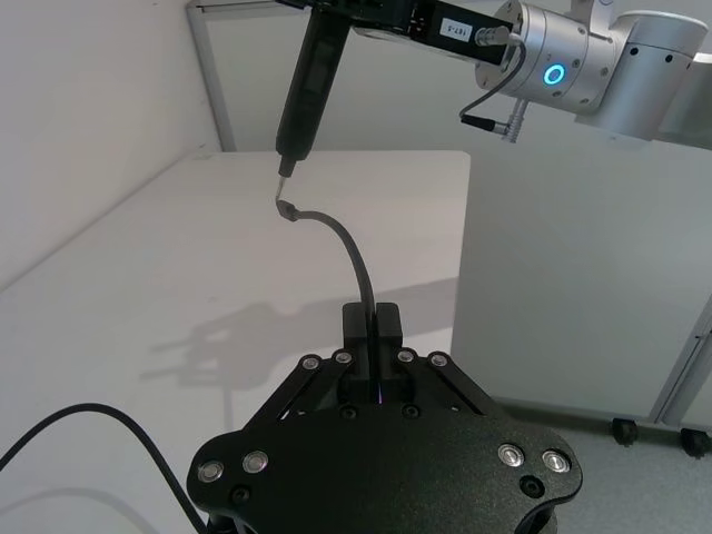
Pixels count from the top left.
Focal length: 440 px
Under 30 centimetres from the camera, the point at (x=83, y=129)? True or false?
False.

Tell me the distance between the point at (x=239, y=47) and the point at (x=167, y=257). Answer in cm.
49.8

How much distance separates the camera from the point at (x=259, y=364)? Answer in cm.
42.1

